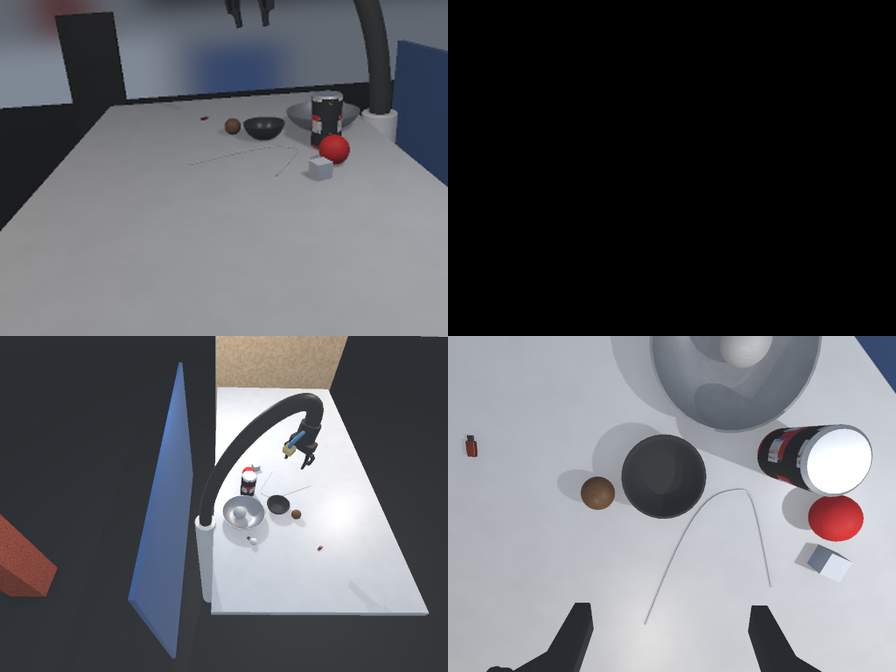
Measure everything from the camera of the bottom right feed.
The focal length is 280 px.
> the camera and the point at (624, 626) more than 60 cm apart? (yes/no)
no
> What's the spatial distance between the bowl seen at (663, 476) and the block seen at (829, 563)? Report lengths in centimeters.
25.1 cm
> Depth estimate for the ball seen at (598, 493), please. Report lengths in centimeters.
33.0 cm
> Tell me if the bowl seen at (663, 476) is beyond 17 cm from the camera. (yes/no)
yes
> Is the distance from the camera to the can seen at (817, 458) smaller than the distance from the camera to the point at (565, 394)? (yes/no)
yes
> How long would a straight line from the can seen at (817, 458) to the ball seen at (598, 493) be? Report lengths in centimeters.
23.5 cm
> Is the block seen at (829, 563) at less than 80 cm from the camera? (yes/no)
yes
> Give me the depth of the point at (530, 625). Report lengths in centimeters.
41.5 cm
